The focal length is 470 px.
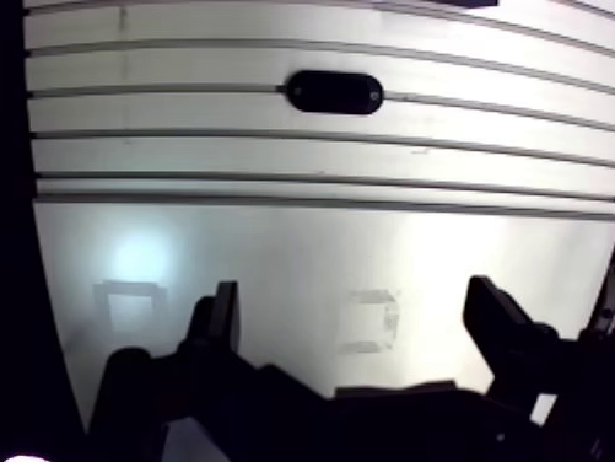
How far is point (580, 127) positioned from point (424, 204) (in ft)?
0.796

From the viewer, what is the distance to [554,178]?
558mm

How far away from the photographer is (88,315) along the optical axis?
1.861 feet

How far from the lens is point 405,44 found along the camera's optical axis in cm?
48.1

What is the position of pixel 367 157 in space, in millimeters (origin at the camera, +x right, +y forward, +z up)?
(69, 530, 83)

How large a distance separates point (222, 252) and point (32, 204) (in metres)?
0.246

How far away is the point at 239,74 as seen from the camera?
48.1 centimetres

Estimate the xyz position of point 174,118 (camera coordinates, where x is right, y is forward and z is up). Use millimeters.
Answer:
(-144, 492, 124)

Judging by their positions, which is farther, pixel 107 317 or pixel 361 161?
pixel 107 317

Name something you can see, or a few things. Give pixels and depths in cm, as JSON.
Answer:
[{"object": "smooth plate", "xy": [281, 264], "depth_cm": 56.4}, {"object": "holder", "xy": [334, 91], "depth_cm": 48.4}]

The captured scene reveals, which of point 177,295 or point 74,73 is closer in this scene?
point 74,73

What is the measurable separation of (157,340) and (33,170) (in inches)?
10.81

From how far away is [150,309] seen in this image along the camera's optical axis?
22.48 inches

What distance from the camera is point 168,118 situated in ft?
1.613

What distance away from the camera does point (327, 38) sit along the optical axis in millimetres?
472

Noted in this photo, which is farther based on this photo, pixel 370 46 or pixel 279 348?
pixel 279 348

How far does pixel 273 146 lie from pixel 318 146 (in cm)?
5.0

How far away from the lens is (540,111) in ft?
1.714
